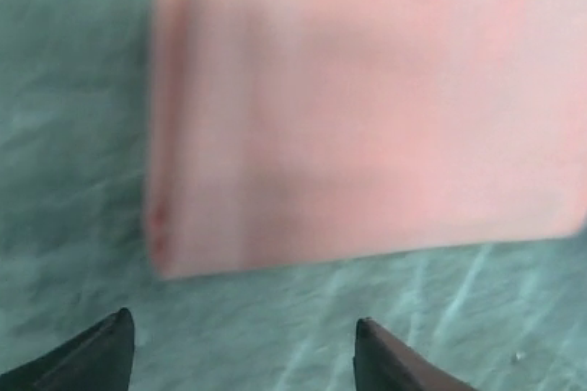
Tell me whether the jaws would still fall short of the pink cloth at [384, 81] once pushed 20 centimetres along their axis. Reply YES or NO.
NO
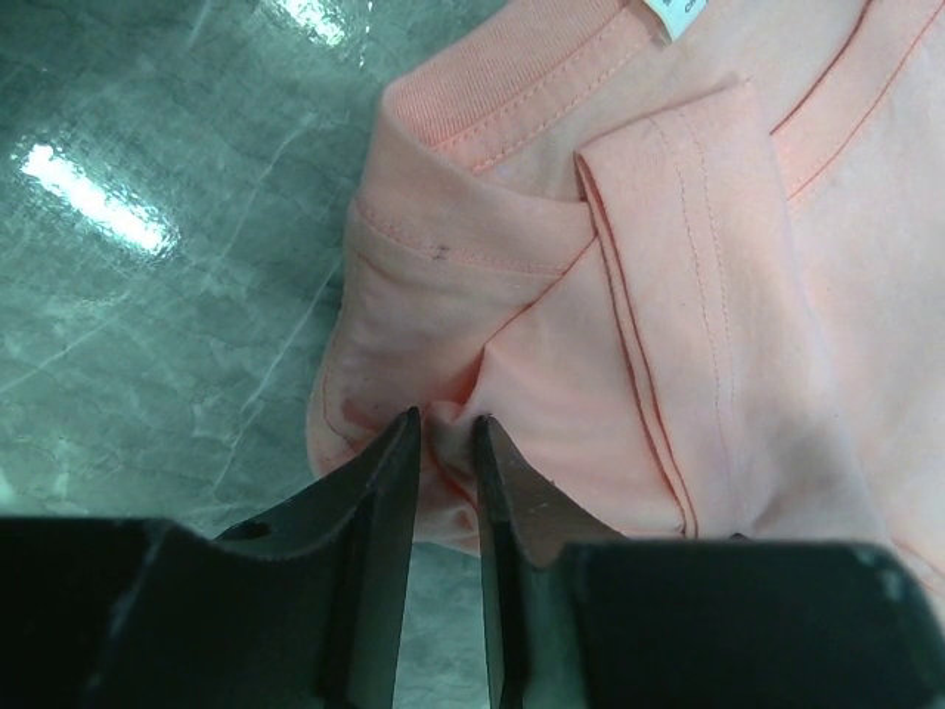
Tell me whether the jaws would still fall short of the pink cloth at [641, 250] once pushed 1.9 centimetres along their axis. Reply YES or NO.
YES
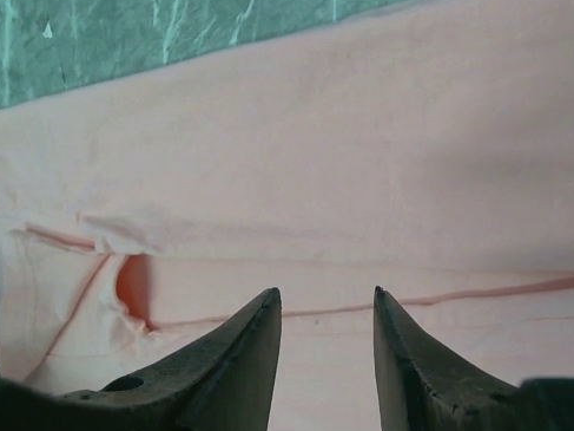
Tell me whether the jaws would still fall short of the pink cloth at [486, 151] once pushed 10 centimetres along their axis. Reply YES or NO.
NO
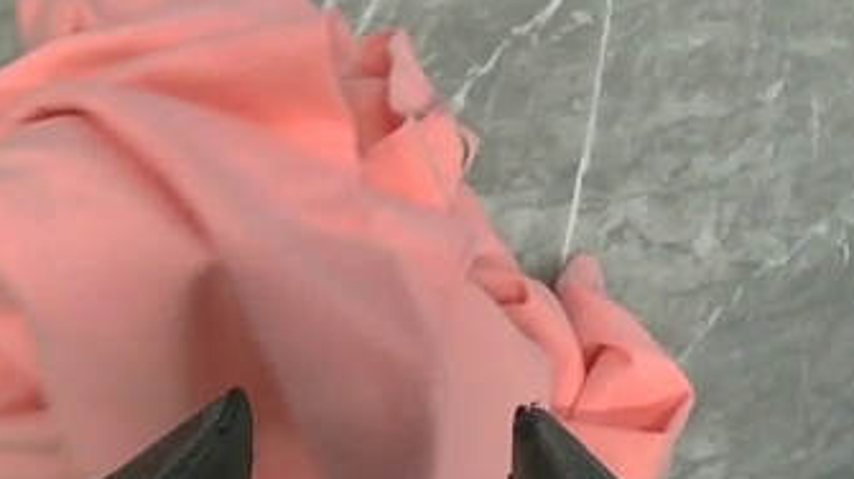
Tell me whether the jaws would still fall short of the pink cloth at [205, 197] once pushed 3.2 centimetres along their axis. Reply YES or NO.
YES
